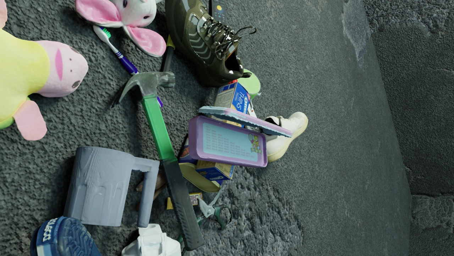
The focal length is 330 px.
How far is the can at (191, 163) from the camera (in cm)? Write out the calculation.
Edge pixels: (182, 147), (217, 191)
Physical span ≈ 11.9 cm
Span in the image = √((217 − 182)² + (191 − 147)²) = 56 px
Depth = focal length × physical span / span in the image = 330 × 11.9 / 56 = 70.1 cm
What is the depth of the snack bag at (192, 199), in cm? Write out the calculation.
Edge pixels: (166, 203), (202, 197)
Physical span ≈ 7.2 cm
Span in the image = √((202 − 166)² + (203 − 197)²) = 36 px
Depth = focal length × physical span / span in the image = 330 × 7.2 / 36 = 66.0 cm
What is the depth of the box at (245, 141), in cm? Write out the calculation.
Edge pixels: (189, 120), (291, 136)
Physical span ≈ 18.7 cm
Span in the image = √((291 − 189)² + (136 − 120)²) = 103 px
Depth = focal length × physical span / span in the image = 330 × 18.7 / 103 = 59.9 cm
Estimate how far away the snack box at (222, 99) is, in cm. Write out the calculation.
Edge pixels: (238, 82), (210, 180)
Physical span ≈ 20.8 cm
Span in the image = √((238 − 210)² + (180 − 82)²) = 102 px
Depth = focal length × physical span / span in the image = 330 × 20.8 / 102 = 67.3 cm
